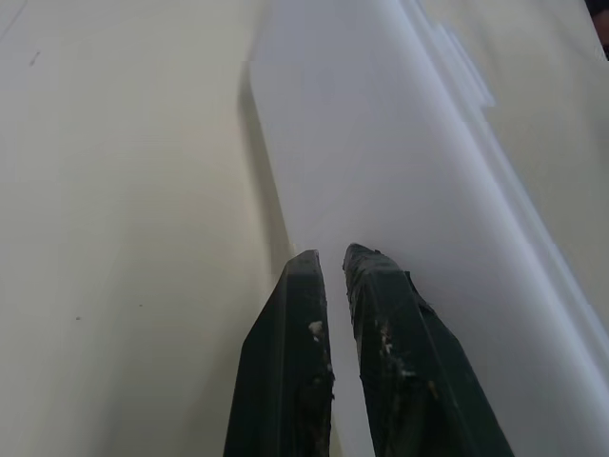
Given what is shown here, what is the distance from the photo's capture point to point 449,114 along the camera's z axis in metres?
0.083

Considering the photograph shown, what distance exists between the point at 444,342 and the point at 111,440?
120 millimetres

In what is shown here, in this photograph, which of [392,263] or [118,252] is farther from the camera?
[118,252]

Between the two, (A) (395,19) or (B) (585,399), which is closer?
(B) (585,399)

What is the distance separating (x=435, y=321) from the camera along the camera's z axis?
6.5 cm

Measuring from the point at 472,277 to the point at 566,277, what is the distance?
1.9 centimetres

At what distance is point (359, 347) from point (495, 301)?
0.030 metres

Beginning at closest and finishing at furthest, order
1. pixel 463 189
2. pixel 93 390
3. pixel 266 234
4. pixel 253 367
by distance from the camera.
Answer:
1. pixel 253 367
2. pixel 463 189
3. pixel 93 390
4. pixel 266 234

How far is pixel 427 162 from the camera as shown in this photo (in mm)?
105

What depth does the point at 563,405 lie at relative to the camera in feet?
0.226

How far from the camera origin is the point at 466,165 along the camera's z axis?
3.15 inches

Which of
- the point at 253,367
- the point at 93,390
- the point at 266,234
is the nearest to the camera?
the point at 253,367

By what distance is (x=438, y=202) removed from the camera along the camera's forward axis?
0.094 meters

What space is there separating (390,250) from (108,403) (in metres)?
0.111

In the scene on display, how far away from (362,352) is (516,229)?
39mm

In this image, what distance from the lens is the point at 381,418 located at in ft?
0.212

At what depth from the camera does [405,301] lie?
6.8 centimetres

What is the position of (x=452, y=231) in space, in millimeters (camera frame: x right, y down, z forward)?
(35, 0, 89)

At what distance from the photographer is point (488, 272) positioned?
0.261 feet

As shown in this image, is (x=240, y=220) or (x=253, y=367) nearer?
(x=253, y=367)

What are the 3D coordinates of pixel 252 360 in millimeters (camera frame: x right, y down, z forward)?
(-9, 22, 62)

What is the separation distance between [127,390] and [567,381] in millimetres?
131

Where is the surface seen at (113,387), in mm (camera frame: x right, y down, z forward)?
(-67, 56, 131)
